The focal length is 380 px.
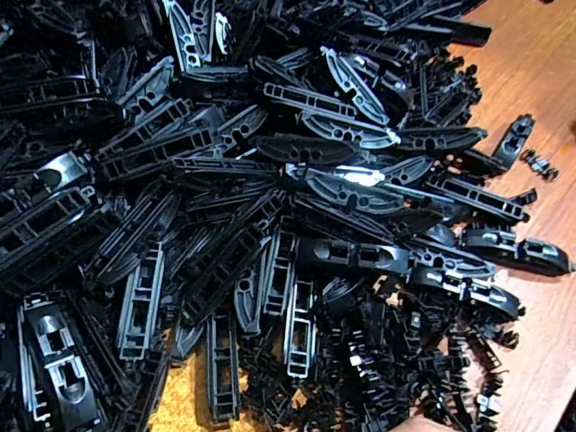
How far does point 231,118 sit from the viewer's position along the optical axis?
29.7cm

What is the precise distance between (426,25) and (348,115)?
0.24 m

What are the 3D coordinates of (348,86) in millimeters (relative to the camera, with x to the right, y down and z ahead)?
(49, -104, 304)

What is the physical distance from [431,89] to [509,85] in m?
0.09

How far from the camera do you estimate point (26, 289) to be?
8.76 inches

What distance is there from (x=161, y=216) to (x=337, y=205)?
12.0cm

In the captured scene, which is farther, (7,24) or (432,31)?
(432,31)

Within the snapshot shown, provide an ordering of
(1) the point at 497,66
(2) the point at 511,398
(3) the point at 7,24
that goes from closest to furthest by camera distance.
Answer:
(2) the point at 511,398
(3) the point at 7,24
(1) the point at 497,66

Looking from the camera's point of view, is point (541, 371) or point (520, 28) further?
point (520, 28)

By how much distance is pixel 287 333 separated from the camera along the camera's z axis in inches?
9.63

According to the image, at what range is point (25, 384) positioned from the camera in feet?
0.66

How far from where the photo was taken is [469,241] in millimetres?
288

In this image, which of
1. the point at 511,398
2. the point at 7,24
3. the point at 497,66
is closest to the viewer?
the point at 511,398

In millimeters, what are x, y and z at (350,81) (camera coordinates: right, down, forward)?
(50, -109, 305)

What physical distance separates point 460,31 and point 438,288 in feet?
1.09

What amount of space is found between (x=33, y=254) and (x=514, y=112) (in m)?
0.43

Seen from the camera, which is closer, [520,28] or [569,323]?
[569,323]

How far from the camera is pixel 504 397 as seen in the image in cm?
23.3

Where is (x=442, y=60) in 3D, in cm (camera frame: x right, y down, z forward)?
(17.3, -17.4, 42.3)

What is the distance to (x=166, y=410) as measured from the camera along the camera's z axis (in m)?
0.24

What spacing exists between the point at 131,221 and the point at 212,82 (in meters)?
0.12

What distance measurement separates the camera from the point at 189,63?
300 millimetres

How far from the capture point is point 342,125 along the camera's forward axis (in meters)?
0.29
